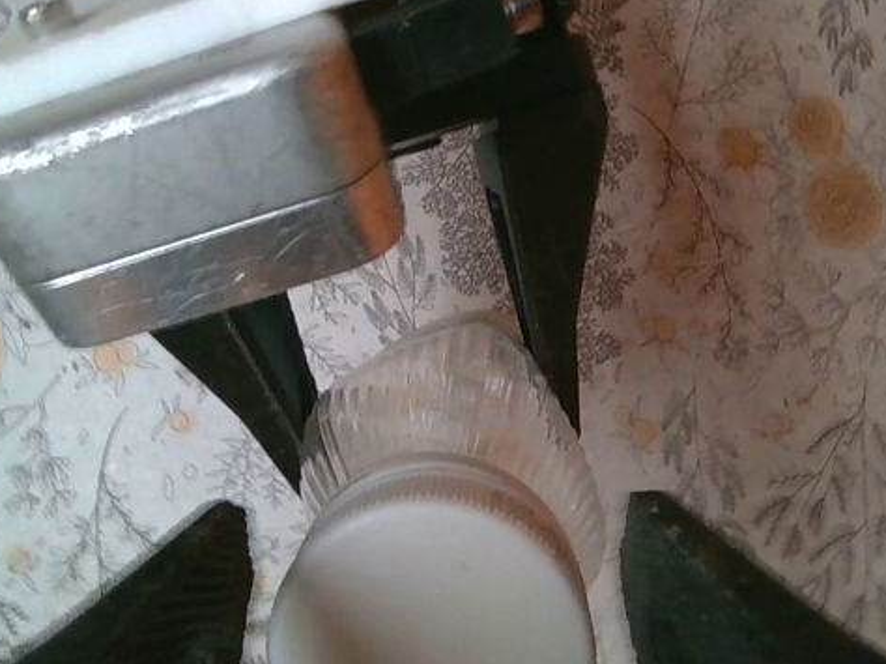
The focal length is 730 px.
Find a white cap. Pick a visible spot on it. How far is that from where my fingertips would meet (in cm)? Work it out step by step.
Where the fingertips would meet: pixel (438, 529), depth ≈ 9.6 cm
White cap: pixel (430, 605), depth ≈ 8.4 cm
Forward = object depth - fingertip depth = 8.4 - 9.6 = -1.2 cm
Right of the fingertips ≈ -0.1 cm
Down from the fingertips ≈ 0.5 cm
Total distance = √(forward² + right² + down²) = √((-1.2)² + (-0.1)² + 0.5²) = 1.3 cm
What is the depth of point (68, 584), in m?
0.31
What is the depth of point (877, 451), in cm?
32.9
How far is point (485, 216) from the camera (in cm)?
33.0
